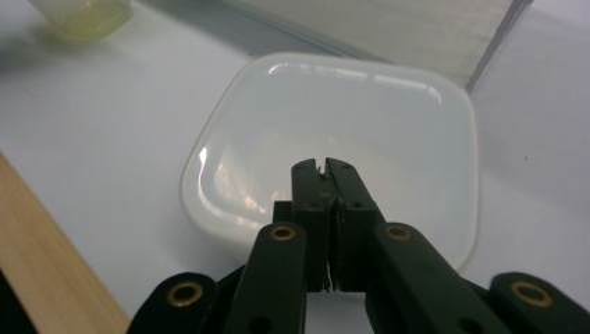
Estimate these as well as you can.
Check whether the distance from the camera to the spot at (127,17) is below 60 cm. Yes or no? Yes
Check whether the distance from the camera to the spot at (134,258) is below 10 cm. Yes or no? No
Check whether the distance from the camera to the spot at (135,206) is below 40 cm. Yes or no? Yes
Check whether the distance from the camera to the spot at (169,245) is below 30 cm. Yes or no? Yes
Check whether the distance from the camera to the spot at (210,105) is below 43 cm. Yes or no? Yes
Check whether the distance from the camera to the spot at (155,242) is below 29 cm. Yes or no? Yes
